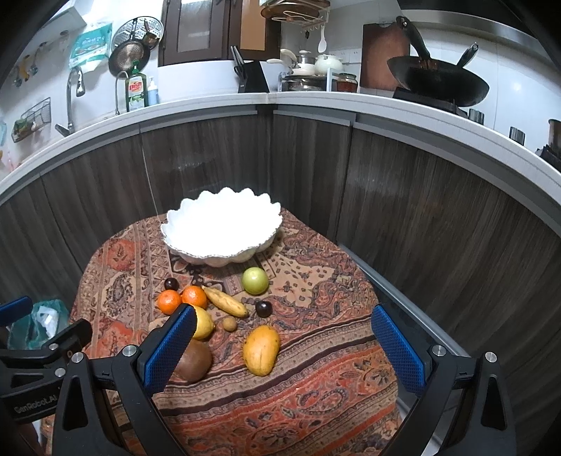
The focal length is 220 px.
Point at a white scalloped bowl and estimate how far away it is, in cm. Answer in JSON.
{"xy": [227, 236], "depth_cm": 51.3}
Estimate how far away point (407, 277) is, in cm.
41.2
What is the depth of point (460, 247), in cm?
28.4
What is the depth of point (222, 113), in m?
0.59
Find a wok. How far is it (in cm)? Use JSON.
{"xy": [429, 84], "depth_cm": 34.3}
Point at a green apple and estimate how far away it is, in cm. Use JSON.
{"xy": [254, 281], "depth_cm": 36.6}
